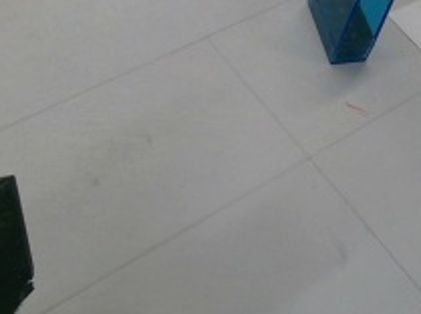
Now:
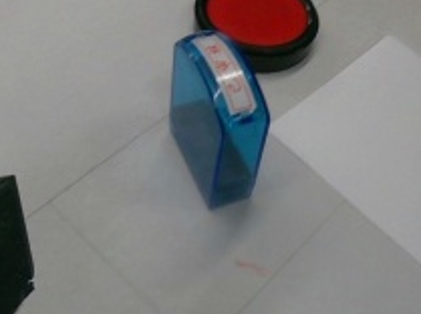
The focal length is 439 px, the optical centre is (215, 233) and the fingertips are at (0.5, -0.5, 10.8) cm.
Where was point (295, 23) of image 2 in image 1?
out of view
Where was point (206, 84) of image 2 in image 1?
out of view
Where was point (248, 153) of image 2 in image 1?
[373, 17]
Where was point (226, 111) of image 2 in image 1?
out of view
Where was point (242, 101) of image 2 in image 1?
out of view
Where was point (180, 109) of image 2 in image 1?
out of view
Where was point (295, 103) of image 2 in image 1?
[416, 0]
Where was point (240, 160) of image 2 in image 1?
[365, 22]
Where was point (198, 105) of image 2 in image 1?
out of view
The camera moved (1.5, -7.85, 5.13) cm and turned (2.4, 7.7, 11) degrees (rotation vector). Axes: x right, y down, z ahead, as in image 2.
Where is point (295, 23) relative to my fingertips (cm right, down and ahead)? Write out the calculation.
Match in image 1: out of view, so can't triangulate
Estimated depth ~ 23.6 cm
Right of the camera = (x - centre x) * depth / focal length = (295 - 215) * 23.6 / 439 = 4.3 cm
Down from the camera = (y - centre y) * depth / focal length = (23 - 233) * 23.6 / 439 = -11.3 cm
Offset = (right, down, depth) - fingertips = (4.3, -11.3, 23.6) - (0.5, -0.5, 10.8) = (3.8, -10.8, 12.8) cm
Would closing now pinch that exact spot? no
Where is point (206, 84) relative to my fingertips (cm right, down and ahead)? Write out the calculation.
Match in image 1: out of view, so can't triangulate
Estimated depth ~ 15.2 cm
Right of the camera = (x - centre x) * depth / focal length = (206 - 215) * 15.2 / 439 = -0.3 cm
Down from the camera = (y - centre y) * depth / focal length = (84 - 233) * 15.2 / 439 = -5.2 cm
Offset = (right, down, depth) - fingertips = (-0.3, -5.2, 15.2) - (0.5, -0.5, 10.8) = (-0.8, -4.7, 4.4) cm
Would closing now pinch that exact spot? no
